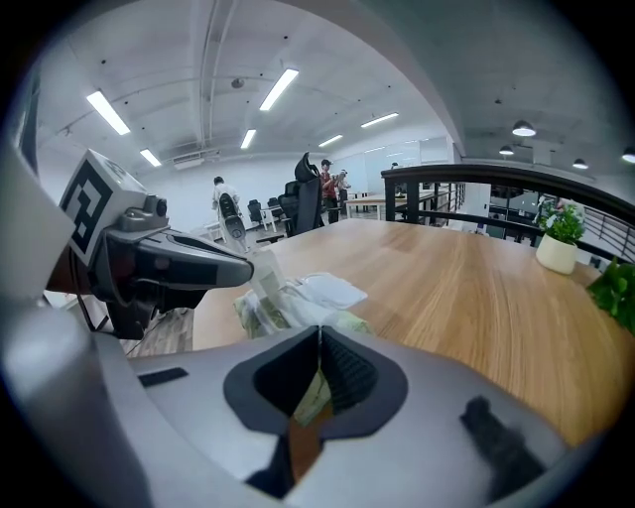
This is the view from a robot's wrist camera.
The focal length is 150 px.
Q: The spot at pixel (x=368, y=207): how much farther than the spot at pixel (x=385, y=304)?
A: 16.9 feet
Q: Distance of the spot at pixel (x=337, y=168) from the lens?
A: 18.3 feet
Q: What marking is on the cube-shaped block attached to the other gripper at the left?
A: It has a black and white square marker pattern, like a fiducial tag.
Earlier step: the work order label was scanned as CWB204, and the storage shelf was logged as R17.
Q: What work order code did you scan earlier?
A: CWB204
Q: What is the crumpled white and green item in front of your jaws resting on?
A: It is resting on the wooden table.
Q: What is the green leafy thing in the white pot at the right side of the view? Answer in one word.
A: Plant
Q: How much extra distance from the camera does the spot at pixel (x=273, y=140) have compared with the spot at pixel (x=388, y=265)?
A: 15.1 feet
